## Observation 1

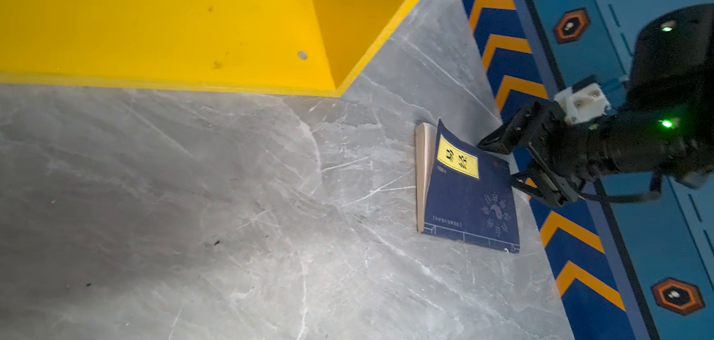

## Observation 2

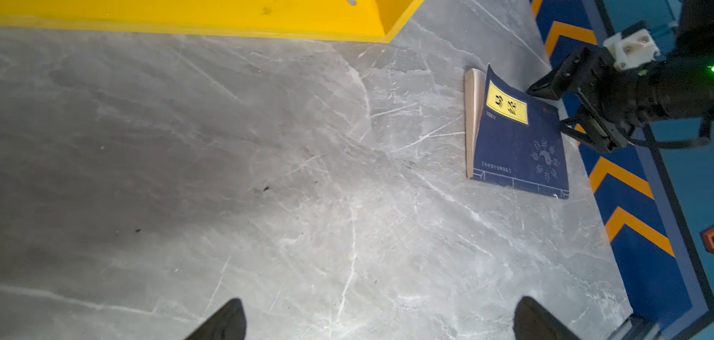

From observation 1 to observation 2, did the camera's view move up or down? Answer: down
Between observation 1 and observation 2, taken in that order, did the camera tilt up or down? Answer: down
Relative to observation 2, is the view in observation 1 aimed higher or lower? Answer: higher
